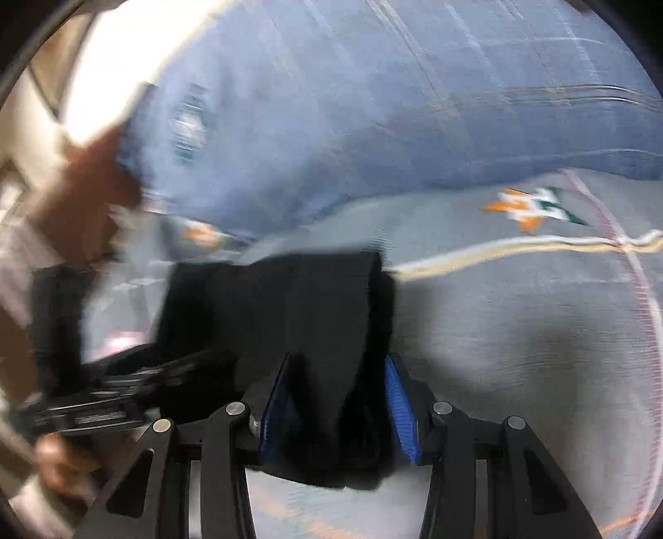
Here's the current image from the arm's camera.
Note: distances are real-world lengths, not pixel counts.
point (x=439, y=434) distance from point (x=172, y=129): 59.0 centimetres
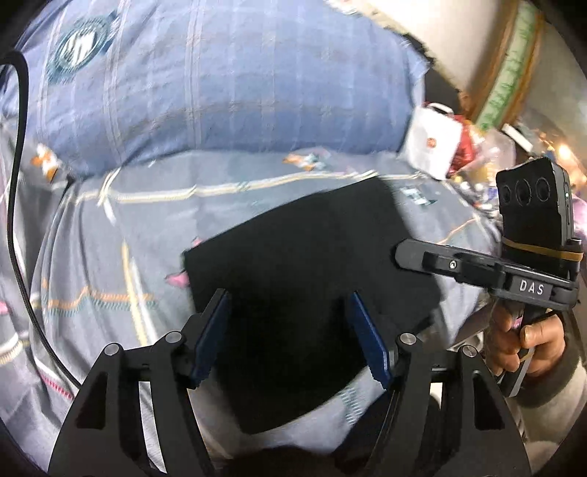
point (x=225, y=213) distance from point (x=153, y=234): 9.4 centimetres
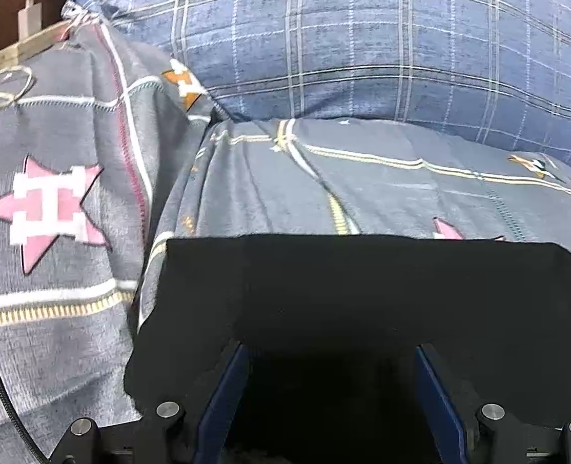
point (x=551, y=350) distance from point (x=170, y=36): 52.5 centimetres
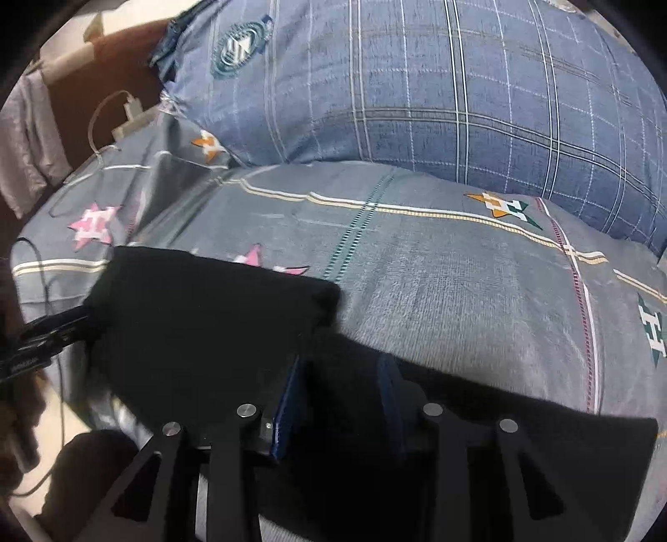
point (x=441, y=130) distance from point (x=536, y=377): 34.5 centimetres
